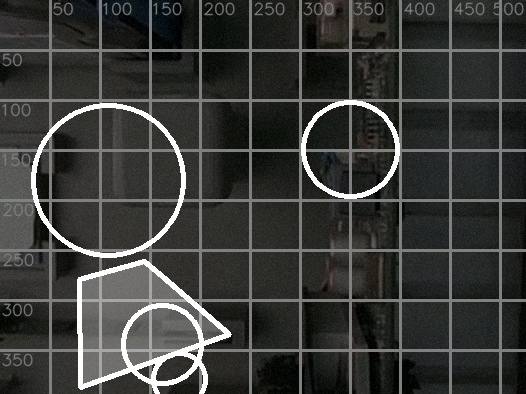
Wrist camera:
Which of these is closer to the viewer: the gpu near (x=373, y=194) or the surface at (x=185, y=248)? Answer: the gpu near (x=373, y=194)
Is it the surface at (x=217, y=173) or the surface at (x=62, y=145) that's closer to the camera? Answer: the surface at (x=217, y=173)
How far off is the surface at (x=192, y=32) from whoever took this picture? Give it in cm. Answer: 27.4 cm
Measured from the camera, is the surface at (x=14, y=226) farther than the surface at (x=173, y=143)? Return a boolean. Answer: true
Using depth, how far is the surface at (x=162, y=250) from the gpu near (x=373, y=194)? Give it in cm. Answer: 19.5 cm
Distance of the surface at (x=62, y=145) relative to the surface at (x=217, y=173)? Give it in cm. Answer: 16.6 cm
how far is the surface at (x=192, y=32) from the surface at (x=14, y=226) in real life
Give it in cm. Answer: 11.8 cm
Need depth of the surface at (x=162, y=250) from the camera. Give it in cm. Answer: 32.2 cm
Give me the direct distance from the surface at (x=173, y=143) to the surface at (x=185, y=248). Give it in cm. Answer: 15.2 cm
